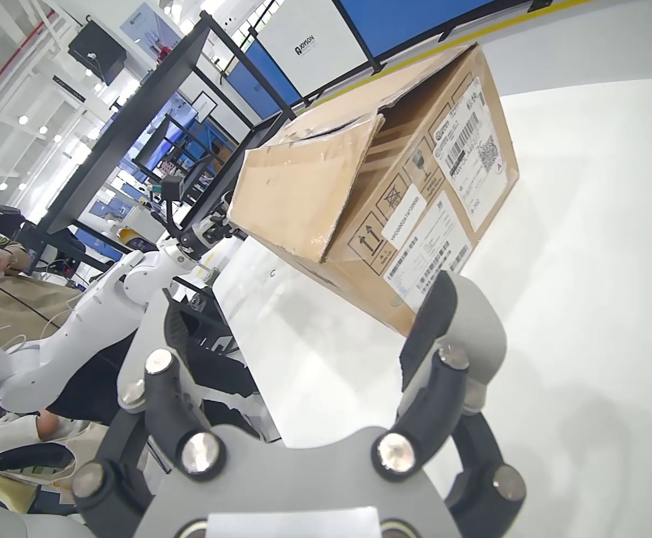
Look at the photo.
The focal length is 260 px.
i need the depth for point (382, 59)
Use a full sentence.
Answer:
Relative to the camera, point (382, 59) sits at a depth of 8.4 ft.
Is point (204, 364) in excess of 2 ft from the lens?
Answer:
Yes.
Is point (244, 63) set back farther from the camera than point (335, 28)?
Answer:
No.
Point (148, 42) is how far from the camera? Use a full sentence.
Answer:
The depth of point (148, 42) is 9.5 ft.
